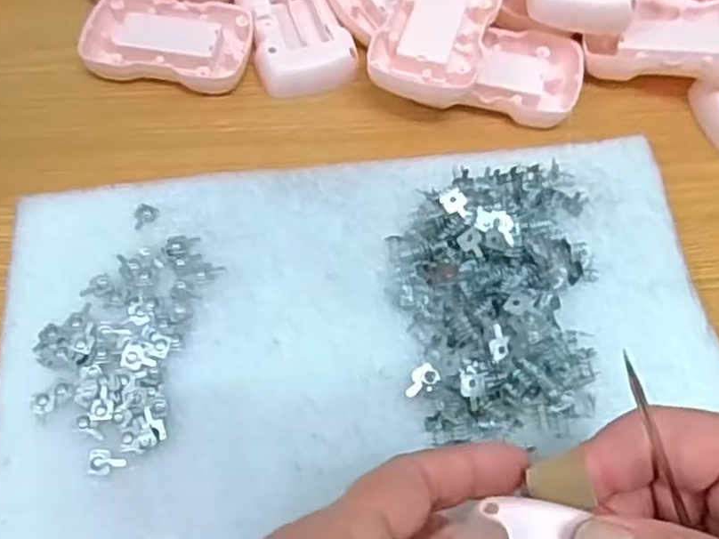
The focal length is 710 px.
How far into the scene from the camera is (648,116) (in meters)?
0.389

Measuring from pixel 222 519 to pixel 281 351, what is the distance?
0.073 m

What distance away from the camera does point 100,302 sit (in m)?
0.305

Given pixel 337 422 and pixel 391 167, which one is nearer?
pixel 337 422

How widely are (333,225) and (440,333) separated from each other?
73 millimetres

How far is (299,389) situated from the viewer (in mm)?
292

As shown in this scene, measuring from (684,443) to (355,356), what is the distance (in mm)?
129

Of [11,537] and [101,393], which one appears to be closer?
[11,537]

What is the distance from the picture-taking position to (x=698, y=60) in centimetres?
37.0

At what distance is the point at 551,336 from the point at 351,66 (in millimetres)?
179

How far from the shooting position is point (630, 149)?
366 mm

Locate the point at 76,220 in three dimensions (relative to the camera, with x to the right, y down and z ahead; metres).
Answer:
(-0.133, -0.023, 0.325)

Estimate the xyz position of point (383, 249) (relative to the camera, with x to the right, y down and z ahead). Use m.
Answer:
(0.010, -0.009, 0.328)

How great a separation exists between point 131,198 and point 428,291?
14.8 cm

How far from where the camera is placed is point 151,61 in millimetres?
377

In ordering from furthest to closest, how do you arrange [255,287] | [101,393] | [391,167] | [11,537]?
1. [391,167]
2. [255,287]
3. [101,393]
4. [11,537]

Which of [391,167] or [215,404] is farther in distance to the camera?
[391,167]

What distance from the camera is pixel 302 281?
31.8 centimetres

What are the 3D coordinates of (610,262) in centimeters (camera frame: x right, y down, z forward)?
(11.2, -0.3, 33.1)

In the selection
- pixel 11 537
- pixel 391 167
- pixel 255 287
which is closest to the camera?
pixel 11 537

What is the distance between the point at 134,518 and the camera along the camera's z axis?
261 mm

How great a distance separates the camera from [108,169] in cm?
34.9

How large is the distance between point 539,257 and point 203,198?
0.512 feet
